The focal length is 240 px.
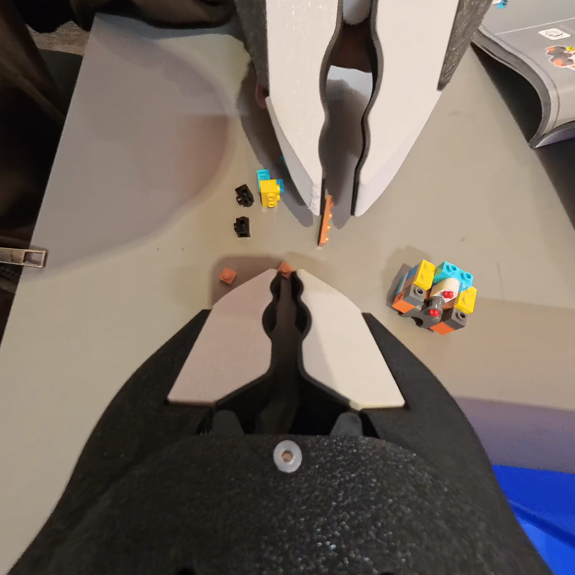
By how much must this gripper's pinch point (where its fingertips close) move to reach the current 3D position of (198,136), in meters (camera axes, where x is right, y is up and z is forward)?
(-0.061, 0.096, 0.022)

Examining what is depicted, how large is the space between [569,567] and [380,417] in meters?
0.17

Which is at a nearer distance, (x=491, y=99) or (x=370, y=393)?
(x=370, y=393)

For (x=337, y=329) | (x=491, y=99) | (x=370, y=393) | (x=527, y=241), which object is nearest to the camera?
(x=370, y=393)

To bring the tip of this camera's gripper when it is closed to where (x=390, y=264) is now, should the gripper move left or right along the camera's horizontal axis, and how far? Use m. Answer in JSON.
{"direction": "right", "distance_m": 0.065}

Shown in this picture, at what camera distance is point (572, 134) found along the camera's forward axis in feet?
0.55

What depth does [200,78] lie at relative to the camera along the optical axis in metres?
0.18

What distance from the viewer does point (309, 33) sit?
9.0 centimetres

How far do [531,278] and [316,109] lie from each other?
0.17 metres

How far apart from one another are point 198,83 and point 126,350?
0.625ft

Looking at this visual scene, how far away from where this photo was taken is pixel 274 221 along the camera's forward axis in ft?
0.51

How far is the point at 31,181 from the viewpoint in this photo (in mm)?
158

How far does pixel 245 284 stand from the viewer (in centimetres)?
11.1

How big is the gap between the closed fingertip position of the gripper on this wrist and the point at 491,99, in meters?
0.21

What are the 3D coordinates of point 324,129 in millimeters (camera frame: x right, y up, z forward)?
(16, 68, 104)

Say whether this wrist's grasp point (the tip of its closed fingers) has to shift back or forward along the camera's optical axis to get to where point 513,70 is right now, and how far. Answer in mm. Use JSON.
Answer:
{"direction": "forward", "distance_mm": 43}

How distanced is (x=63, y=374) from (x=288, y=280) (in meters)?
0.14

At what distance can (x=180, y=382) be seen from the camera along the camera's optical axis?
6.8cm

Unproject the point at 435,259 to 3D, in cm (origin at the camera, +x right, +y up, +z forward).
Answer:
(9.5, 1.8, 15.4)

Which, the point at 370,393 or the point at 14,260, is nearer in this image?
the point at 370,393

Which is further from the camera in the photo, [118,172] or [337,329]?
[118,172]

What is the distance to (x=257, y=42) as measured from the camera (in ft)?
0.31

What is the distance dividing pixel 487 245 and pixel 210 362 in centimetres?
18.1

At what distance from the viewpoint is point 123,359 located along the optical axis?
0.444ft

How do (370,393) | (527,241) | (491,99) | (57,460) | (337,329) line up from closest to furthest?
(370,393)
(337,329)
(57,460)
(527,241)
(491,99)

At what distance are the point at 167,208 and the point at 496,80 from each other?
26.1 cm

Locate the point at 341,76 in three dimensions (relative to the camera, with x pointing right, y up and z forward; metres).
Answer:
(0.041, 0.159, 0.181)
